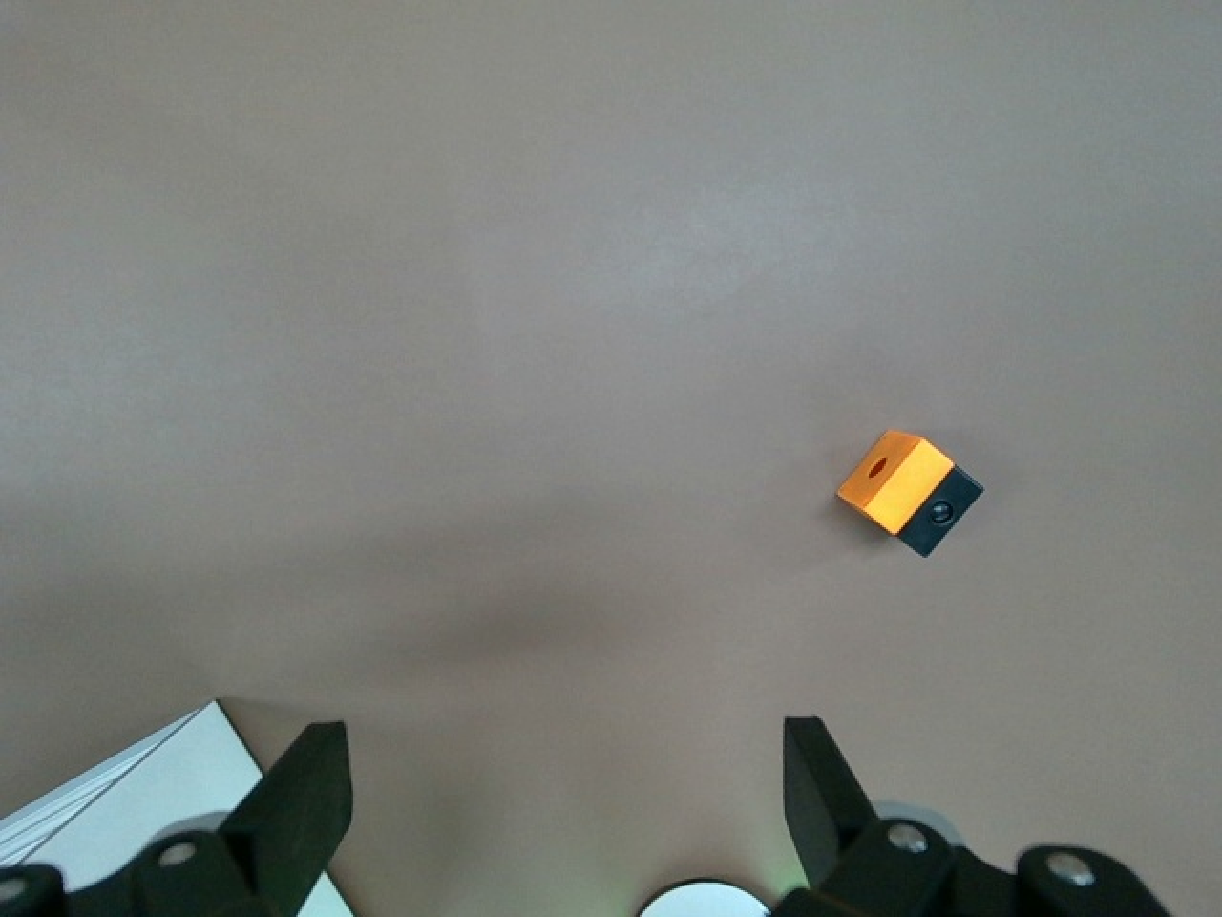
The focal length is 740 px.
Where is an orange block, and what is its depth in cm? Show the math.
Pixel: (898, 476)
Opposite edges: (865, 515), (927, 440)
Size in pixels = √((927 − 865)² + (515 − 440)²) = 97 px
Real size ≈ 7.4 cm
Distance = focal length × real size / size in pixels = 740 × 7.4 / 97 = 56.5 cm
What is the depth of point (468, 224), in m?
0.610
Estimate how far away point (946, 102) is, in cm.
59.6
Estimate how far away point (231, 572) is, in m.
0.650
